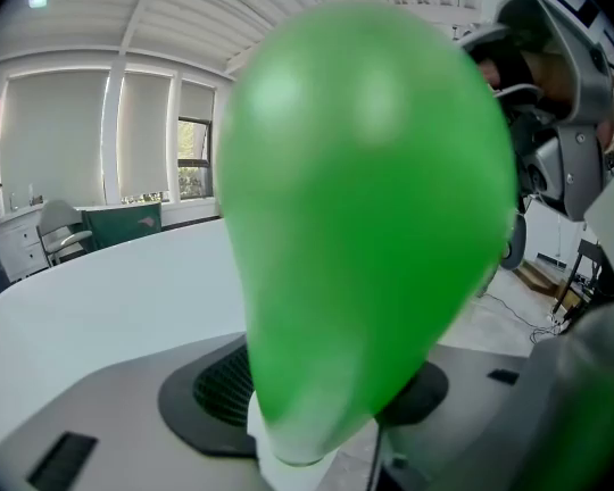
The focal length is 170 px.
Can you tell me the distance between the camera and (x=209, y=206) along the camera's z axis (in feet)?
9.219

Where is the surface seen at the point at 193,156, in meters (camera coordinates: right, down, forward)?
(-2.017, -1.617, 2.539)

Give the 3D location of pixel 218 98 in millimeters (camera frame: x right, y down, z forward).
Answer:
(-1590, -2715, 2358)

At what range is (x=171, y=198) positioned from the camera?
228.1cm

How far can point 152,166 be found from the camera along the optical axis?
1.912m

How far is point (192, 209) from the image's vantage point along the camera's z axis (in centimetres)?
255.2

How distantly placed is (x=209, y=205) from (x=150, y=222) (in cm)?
126.4

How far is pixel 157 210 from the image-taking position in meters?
1.698

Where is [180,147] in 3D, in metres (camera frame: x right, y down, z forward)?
(-2.126, -1.679, 2.263)

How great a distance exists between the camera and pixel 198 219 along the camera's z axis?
8.812 ft

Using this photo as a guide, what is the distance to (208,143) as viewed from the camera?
8.690 ft

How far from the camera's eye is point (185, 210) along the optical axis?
8.048 feet

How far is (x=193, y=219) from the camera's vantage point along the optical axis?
261.7 centimetres
